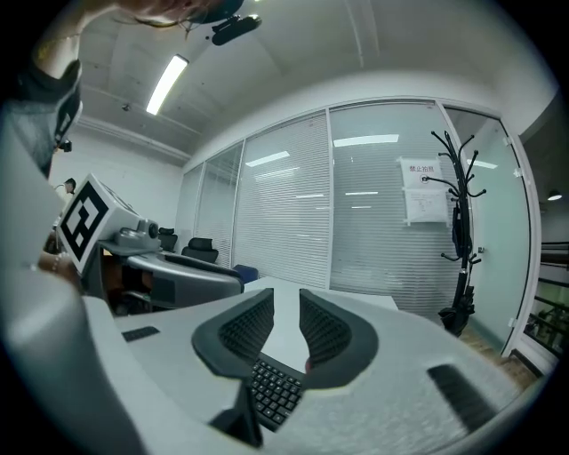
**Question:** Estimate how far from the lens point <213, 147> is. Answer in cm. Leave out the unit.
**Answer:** 210.9

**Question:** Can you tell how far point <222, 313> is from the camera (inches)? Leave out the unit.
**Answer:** 2.6

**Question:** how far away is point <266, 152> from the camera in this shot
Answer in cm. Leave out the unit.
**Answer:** 140.3

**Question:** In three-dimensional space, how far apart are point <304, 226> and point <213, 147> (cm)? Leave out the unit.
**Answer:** 229.0

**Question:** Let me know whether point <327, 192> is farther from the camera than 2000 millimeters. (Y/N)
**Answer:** N

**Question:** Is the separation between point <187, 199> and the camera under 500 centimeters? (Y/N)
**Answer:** Y

